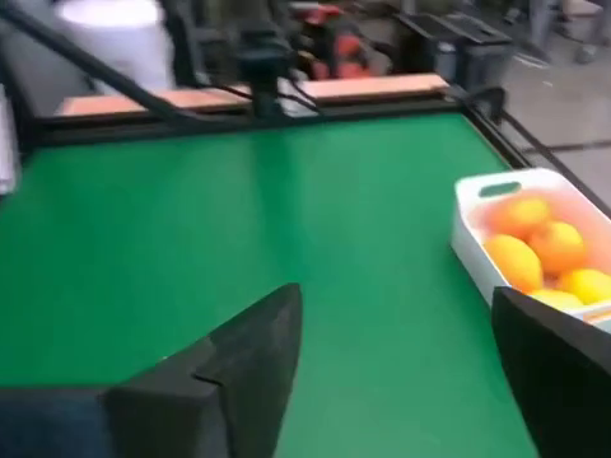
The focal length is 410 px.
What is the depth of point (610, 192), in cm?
207.8
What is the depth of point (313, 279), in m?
0.459
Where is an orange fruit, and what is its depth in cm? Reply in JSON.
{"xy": [513, 256], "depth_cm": 42.0}
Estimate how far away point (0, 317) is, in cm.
40.1
